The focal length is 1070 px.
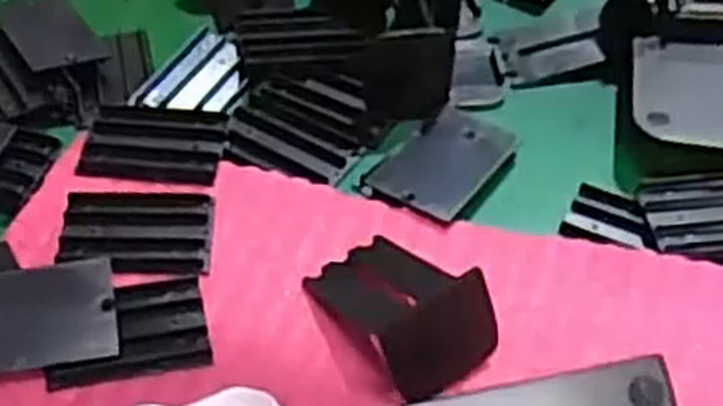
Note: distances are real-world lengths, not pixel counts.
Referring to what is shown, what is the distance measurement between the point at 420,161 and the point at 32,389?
0.538ft

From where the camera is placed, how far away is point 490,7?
1.568ft

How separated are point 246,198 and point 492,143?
3.78 inches

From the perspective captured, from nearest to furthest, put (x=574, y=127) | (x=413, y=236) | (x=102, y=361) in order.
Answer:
(x=102, y=361) → (x=413, y=236) → (x=574, y=127)

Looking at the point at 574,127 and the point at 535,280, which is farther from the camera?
the point at 574,127

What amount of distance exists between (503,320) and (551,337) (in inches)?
0.64

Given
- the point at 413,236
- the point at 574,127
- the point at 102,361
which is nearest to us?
the point at 102,361

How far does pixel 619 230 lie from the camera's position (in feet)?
1.296

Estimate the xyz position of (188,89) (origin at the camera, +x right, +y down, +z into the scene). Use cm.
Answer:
(-7.0, -4.6, 42.9)

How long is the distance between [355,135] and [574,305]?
4.29 inches

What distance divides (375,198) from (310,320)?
6.3 centimetres

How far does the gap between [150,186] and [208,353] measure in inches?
3.05

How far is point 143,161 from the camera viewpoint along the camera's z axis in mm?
401

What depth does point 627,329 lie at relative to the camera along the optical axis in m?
0.358

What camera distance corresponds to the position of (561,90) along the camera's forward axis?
1.461 feet

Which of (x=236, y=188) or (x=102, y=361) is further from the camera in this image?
(x=236, y=188)

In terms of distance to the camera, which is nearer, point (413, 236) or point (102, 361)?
point (102, 361)

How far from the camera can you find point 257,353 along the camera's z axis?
347 mm

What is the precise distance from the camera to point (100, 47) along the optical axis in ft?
1.442

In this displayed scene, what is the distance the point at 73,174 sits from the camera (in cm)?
39.5

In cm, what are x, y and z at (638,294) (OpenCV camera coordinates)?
(9.0, 3.0, 36.7)

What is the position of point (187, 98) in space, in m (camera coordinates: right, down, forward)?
(-0.070, -0.042, 0.427)

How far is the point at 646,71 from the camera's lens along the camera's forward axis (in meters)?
0.425
